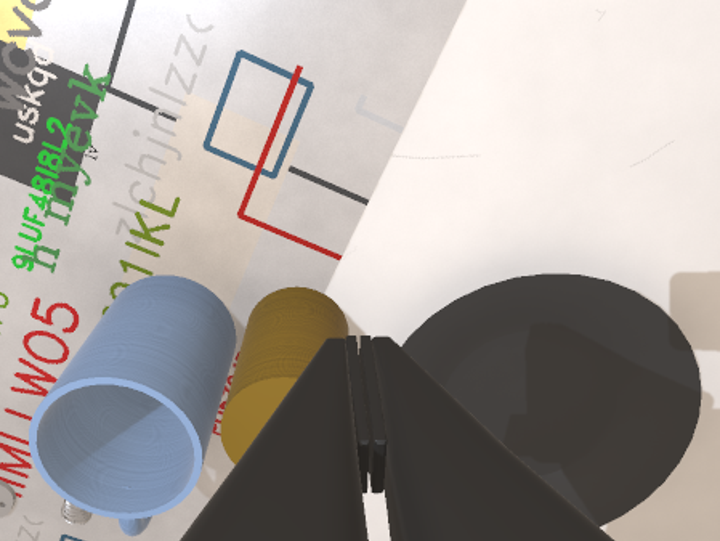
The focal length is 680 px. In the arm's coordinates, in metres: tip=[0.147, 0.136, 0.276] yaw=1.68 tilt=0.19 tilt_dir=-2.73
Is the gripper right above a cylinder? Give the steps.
Cylinder: at (275, 358)
Going straight down, the gripper lands at: (345, 146)
Gap right in the image ≈ -0.029 m
Gap up in the image ≈ -0.068 m
Image right, in the arm's axes = (cos(yaw), sin(yaw)) = (cos(1.68), sin(1.68)) = (-0.109, 0.994)
Image up, in the arm's axes = (-sin(yaw), cos(yaw)) = (-0.994, -0.109)
Move = gap right × image right + gap up × image up = -0.029 × (-0.109, 0.994) + (-0.068) × (-0.994, -0.109) = (0.071, -0.021) m
Goal = tip + move = (0.147, 0.136) + (0.071, -0.021) = (0.218, 0.115) m
Length of the move = √(0.071² + (-0.021)²) = 0.074 m
Lined up (within 0.02 m)? 0.074 ≥ 0.02, so no
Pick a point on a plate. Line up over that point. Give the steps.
Plate: at (571, 382)
Going straight down, the gripper lands at: (345, 146)
Gap right in the image ≈ 0.116 m
Gap up in the image ≈ -0.120 m
Image right, in the arm's axes = (cos(yaw), sin(yaw)) = (cos(1.68), sin(1.68)) = (-0.109, 0.994)
Image up, in the arm's axes = (-sin(yaw), cos(yaw)) = (-0.994, -0.109)
Move = gap right × image right + gap up × image up = 0.116 × (-0.109, 0.994) + (-0.120) × (-0.994, -0.109) = (0.107, 0.128) m
Goal = tip + move = (0.147, 0.136) + (0.107, 0.128) = (0.254, 0.264) m
Length of the move = √(0.107² + 0.128²) = 0.167 m
Lined up to begin with (within 0.02 m)? 0.167 ≥ 0.02, so no
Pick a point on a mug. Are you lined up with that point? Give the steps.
Mug: at (125, 427)
Going straight down, the gripper lands at: (345, 146)
Gap right in the image ≈ -0.103 m
Gap up in the image ≈ -0.121 m
Image right, in the arm's axes = (cos(yaw), sin(yaw)) = (cos(1.68), sin(1.68)) = (-0.109, 0.994)
Image up, in the arm's axes = (-sin(yaw), cos(yaw)) = (-0.994, -0.109)
Move = gap right × image right + gap up × image up = -0.103 × (-0.109, 0.994) + (-0.121) × (-0.994, -0.109) = (0.132, -0.089) m
Goal = tip + move = (0.147, 0.136) + (0.132, -0.089) = (0.279, 0.047) m
Length of the move = √(0.132² + (-0.089)²) = 0.159 m
Lined up (within 0.02 m)? 0.159 ≥ 0.02, so no
